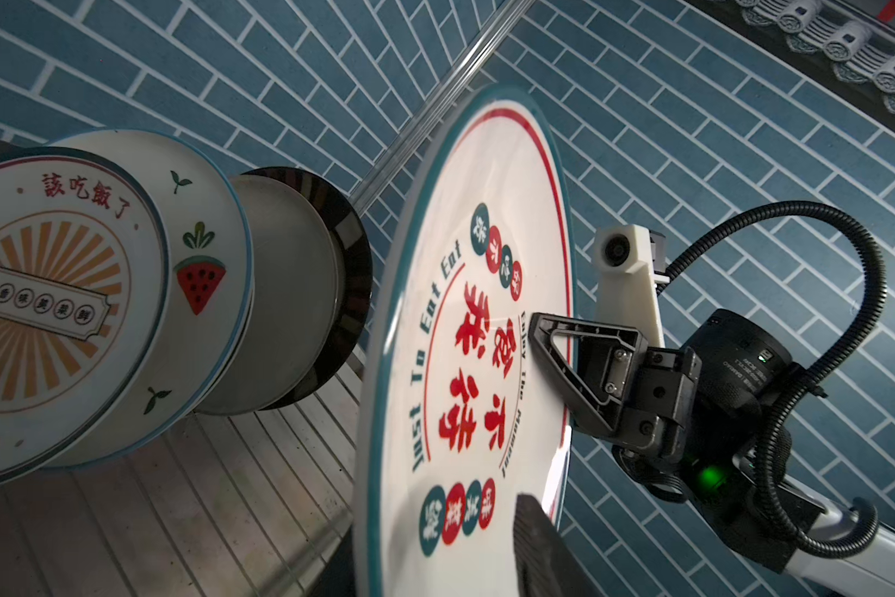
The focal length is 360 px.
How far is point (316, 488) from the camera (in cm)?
39.6
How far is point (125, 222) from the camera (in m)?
0.225
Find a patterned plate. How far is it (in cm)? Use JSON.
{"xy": [54, 251], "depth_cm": 22.4}
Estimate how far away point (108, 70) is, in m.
0.394
